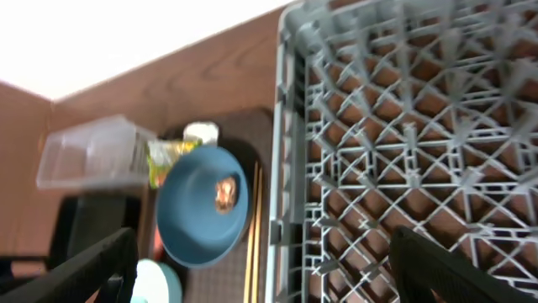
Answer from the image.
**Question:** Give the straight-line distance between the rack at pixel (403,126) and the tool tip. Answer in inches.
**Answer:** 13.6 in

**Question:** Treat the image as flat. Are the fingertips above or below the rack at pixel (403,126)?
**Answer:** below

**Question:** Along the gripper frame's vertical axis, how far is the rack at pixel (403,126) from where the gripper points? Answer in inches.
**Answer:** 2.2 in down

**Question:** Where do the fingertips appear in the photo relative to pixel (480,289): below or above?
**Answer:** above

